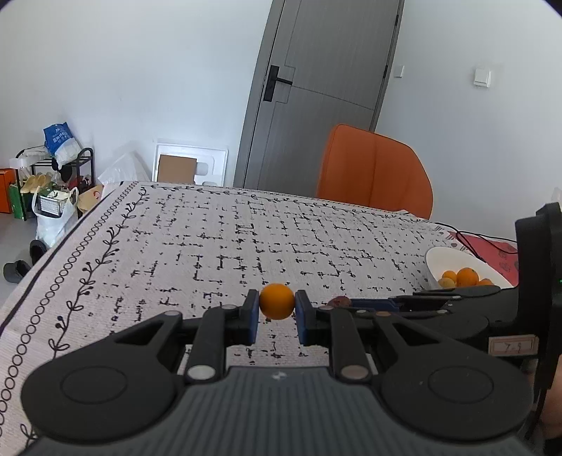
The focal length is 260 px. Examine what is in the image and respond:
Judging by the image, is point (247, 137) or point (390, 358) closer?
point (390, 358)

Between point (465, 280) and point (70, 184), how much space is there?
1.905 metres

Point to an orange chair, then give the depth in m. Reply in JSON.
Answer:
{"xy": [374, 172], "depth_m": 0.819}

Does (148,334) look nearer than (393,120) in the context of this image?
Yes

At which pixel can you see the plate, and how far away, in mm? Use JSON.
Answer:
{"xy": [436, 258], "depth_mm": 328}

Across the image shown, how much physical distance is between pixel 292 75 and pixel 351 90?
415 mm

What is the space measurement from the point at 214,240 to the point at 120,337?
0.238 metres

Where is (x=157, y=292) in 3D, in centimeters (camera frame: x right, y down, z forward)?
(-10.7, 5.1, 21.0)

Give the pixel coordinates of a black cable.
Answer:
(499, 249)

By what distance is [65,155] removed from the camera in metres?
1.152

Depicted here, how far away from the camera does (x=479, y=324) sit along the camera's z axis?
0.114 metres

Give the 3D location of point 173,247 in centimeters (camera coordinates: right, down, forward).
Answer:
(-11.7, 1.5, 27.5)

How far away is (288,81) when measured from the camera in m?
1.410

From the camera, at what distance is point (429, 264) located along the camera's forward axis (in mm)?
301

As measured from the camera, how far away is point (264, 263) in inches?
11.20

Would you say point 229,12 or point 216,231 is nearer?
point 216,231

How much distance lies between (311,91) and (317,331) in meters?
1.671

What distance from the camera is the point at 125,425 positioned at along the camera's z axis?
0.036 meters

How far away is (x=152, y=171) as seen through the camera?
1.516 m

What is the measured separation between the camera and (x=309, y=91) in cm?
146.4
